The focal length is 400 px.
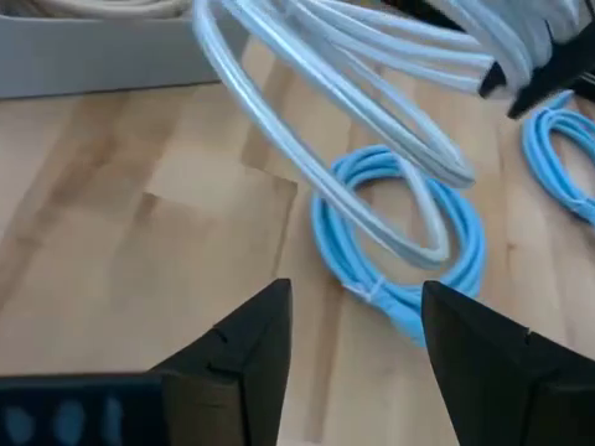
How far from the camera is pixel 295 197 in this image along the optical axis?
0.273 meters

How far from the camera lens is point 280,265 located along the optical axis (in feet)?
0.805

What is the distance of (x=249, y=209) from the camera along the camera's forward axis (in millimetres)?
258

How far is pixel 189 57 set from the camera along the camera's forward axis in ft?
0.884

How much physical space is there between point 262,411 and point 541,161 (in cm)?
38.3

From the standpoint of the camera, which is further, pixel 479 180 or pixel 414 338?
pixel 479 180

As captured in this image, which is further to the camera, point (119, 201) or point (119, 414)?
point (119, 201)

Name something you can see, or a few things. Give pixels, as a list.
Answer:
- blue cable coil [340,247]

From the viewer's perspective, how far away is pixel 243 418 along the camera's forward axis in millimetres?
61

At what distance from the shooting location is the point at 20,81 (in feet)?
0.774

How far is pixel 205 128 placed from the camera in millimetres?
279

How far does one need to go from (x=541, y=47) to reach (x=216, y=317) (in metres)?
0.187

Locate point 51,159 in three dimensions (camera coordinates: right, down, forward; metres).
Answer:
(-0.140, -0.036, 0.237)

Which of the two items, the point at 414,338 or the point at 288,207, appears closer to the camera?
the point at 414,338

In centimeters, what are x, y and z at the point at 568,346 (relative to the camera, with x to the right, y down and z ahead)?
(19.9, 9.1, 27.9)

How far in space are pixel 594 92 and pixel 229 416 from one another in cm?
59.3

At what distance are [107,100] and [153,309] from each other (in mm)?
143

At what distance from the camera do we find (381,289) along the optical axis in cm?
23.5
